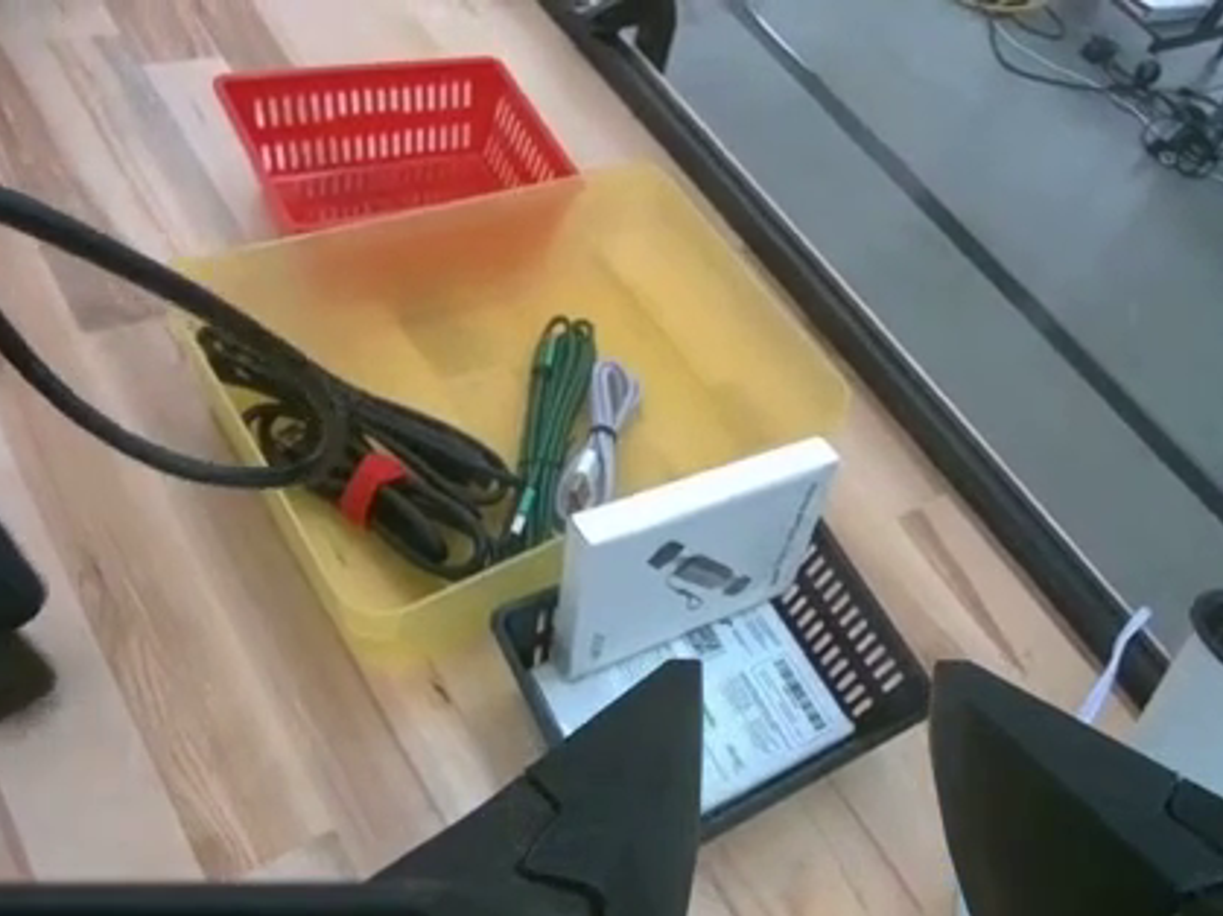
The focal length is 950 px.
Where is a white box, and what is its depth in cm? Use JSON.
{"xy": [684, 552], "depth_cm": 36.6}
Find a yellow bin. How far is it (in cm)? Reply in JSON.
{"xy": [413, 296], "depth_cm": 48.4}
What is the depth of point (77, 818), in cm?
33.0
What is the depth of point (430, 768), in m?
0.375
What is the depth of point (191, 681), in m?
0.365
